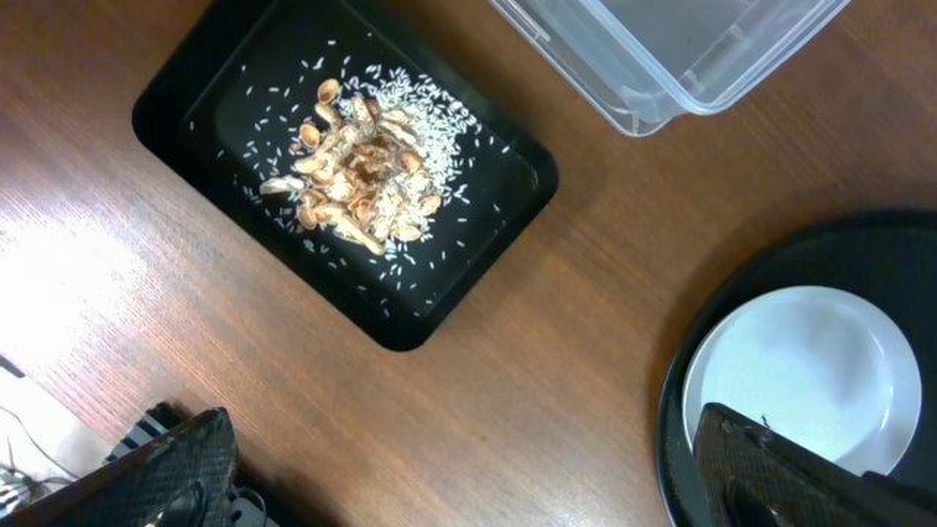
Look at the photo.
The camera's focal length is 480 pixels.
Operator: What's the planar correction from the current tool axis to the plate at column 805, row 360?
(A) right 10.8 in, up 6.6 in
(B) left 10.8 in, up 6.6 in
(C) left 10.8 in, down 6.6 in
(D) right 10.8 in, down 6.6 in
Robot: D
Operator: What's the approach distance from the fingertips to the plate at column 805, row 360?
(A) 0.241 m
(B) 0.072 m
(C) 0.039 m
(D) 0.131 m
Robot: A
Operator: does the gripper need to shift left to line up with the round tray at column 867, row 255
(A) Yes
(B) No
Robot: B
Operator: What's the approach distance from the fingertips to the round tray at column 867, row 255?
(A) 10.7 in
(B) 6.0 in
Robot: A
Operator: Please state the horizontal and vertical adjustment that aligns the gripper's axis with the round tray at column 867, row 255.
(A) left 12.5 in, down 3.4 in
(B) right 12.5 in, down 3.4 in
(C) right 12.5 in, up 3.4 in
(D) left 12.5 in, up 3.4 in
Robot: B
